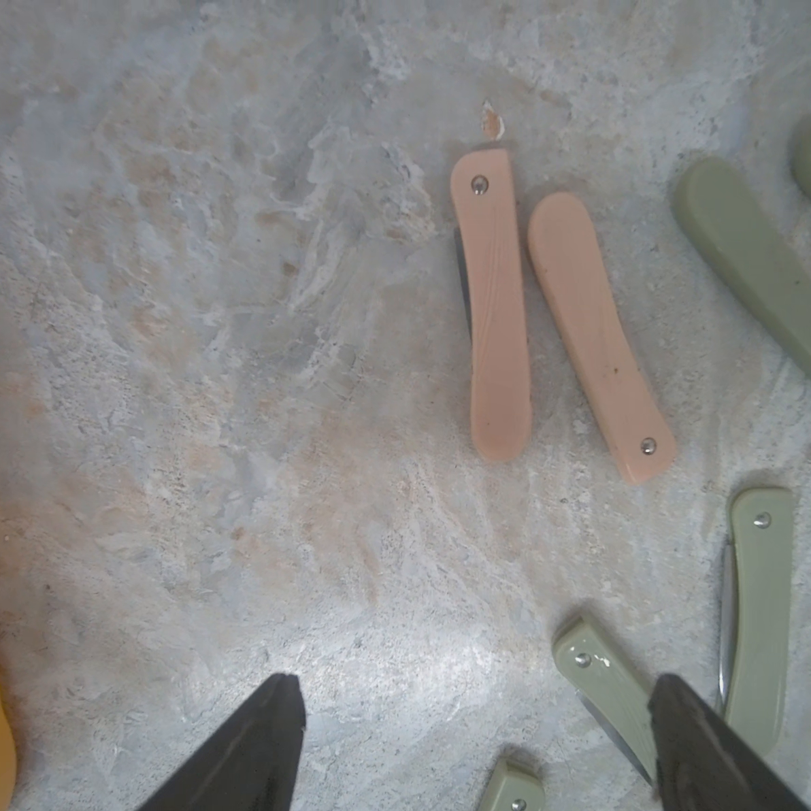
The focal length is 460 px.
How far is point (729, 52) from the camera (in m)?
0.166
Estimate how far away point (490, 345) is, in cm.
16.2
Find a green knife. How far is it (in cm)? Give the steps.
Pixel: (605, 679)
Edges: (594, 716), (641, 679)
Span in pixels = √((641 - 594)² + (716 - 679)²) = 60 px
Physical span ≈ 2.4 cm
Distance from the camera = focal length · physical span / span in pixels = 460 · 2.4 / 60 = 18.4 cm
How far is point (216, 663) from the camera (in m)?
0.180
